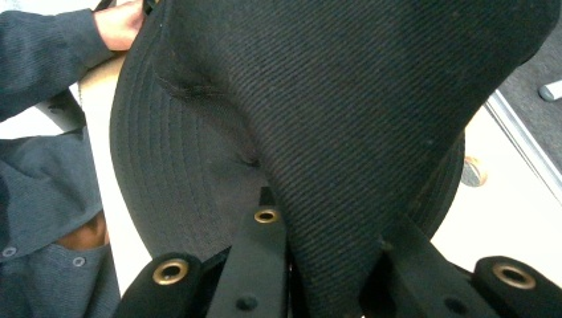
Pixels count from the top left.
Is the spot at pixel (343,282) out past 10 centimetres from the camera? no
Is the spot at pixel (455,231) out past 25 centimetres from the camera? yes
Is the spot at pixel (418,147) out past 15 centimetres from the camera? no
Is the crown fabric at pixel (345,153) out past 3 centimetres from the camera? yes
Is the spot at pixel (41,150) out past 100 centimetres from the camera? no
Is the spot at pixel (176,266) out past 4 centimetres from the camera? yes
